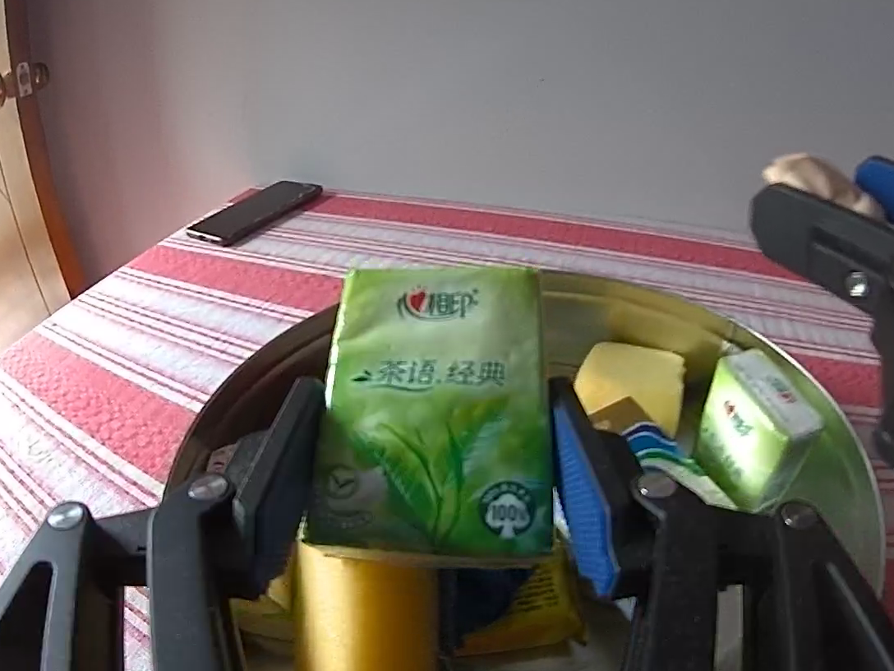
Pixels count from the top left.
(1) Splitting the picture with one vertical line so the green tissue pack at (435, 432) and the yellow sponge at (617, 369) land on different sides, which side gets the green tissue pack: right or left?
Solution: left
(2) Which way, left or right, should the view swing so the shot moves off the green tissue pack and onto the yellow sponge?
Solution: right
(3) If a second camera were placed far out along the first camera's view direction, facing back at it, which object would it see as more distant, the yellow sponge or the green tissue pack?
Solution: the green tissue pack
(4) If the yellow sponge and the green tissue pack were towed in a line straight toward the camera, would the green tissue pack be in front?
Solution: yes
